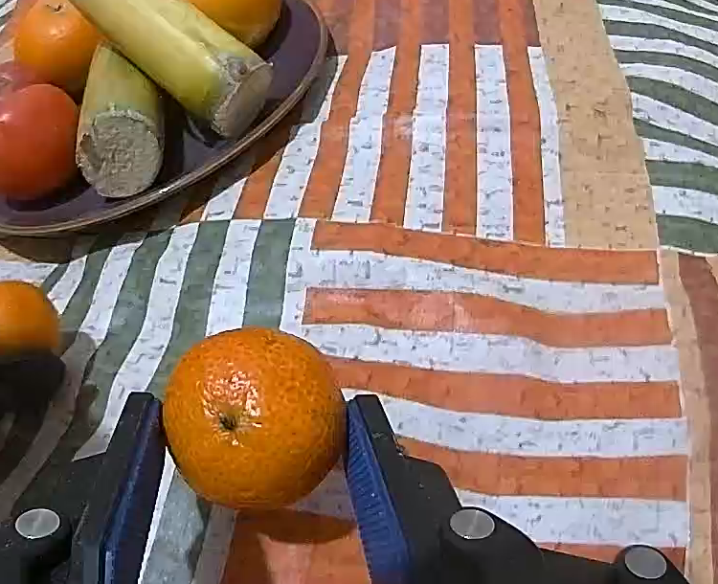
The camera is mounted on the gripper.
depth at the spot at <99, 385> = 172 mm
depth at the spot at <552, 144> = 205 mm
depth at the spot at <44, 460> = 156 mm
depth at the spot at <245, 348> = 111 mm
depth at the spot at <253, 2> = 243 mm
